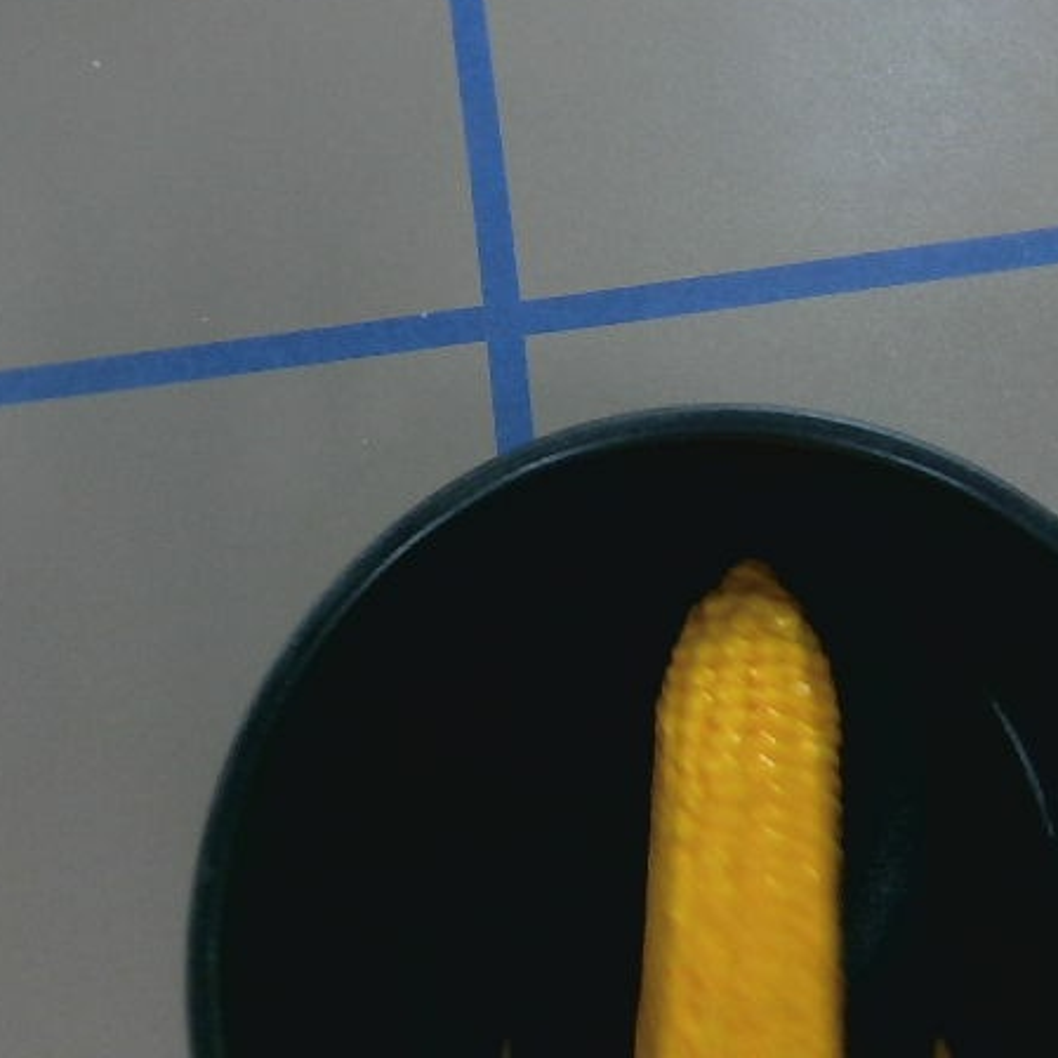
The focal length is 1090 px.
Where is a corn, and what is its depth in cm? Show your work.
Location: (743, 981)
Edges: (653, 809), (837, 809)
Apparent size = 837 - 653 = 184 px
Actual size: about 3.6 cm
Depth = focal length * actual size / apparent size = 1090 * 3.6 / 184 = 21.3 cm
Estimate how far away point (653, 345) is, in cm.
28.7
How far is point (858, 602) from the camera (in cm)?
25.7
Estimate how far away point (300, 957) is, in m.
0.216
